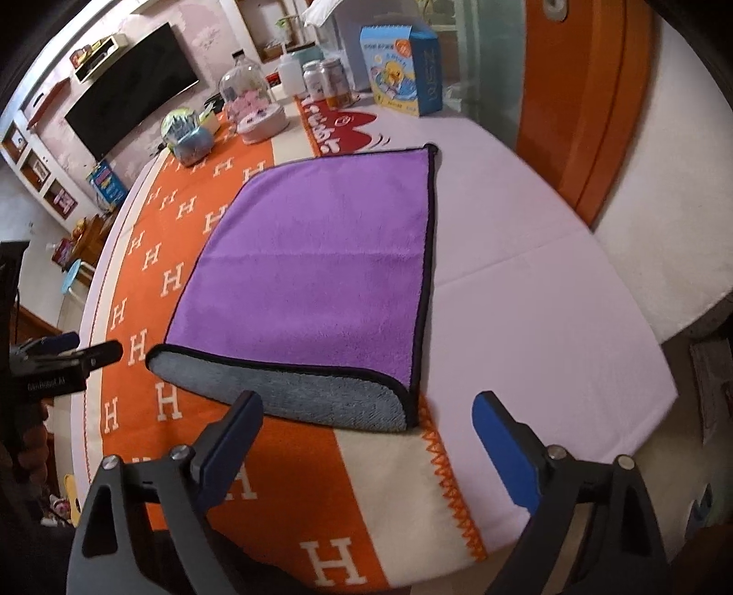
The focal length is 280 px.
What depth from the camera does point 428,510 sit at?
0.164m

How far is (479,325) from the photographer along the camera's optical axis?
220 mm

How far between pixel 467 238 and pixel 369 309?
0.406ft

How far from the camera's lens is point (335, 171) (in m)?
0.338

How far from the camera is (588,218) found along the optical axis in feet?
0.777

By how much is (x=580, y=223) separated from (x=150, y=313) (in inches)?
22.36

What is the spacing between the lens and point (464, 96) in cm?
54.5

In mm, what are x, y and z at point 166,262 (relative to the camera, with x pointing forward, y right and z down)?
(348, -313, -83)

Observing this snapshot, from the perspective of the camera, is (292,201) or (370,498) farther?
(292,201)

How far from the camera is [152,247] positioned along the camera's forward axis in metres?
0.382

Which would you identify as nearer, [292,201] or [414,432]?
[414,432]

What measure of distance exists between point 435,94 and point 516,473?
0.522 meters

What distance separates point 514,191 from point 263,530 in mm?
437

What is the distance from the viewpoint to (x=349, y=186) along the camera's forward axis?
1.042 feet

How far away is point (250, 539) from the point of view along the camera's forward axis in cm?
17.0

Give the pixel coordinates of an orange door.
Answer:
(582, 92)

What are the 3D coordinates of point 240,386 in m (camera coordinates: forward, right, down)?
(0.221, -0.110, 0.062)

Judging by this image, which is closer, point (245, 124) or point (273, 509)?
point (273, 509)
